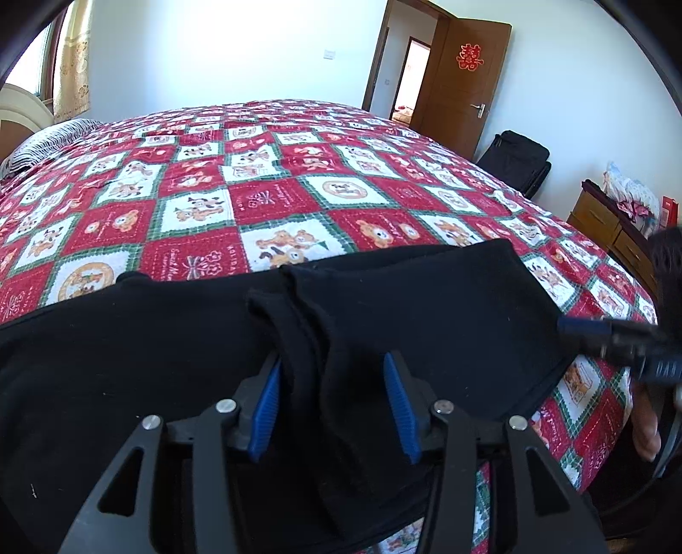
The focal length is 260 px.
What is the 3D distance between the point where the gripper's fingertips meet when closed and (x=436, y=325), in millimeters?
63

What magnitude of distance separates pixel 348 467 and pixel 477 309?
0.433 feet

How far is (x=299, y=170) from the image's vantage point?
1.062 ft

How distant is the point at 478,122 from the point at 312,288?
2.669 m

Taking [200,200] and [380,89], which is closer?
[200,200]

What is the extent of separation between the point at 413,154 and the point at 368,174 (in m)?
0.280

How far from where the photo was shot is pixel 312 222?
0.755 feet

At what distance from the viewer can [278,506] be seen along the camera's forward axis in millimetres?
76

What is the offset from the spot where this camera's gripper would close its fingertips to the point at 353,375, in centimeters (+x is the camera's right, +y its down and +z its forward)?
(0.9, 0.2, -2.1)

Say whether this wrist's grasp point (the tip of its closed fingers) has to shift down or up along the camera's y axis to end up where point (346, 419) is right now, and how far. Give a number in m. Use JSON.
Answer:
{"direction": "down", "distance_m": 0.019}

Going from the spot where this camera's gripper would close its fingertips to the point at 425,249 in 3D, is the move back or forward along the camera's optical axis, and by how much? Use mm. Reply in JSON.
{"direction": "forward", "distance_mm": 63}

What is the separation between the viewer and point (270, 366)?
97 millimetres

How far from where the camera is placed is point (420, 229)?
0.829ft

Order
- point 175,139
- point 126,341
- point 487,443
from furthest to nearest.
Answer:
1. point 175,139
2. point 126,341
3. point 487,443

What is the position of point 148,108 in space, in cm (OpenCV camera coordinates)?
(-147.1, -146.2, 129.7)

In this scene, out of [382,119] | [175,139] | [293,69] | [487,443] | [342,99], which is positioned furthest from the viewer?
[342,99]

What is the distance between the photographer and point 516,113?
58.05 inches

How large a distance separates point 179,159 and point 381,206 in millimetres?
328

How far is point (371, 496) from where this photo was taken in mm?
82

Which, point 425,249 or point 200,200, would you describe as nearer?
point 425,249

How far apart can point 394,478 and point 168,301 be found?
0.137m

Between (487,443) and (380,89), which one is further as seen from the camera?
(380,89)

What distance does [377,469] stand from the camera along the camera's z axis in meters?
0.089

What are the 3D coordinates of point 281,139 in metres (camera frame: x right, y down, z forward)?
(-0.098, -0.291, 0.435)

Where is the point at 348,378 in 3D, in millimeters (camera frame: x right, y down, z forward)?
(7, 37, 107)

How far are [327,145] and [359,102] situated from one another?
2227 mm

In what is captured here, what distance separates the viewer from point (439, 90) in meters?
2.016
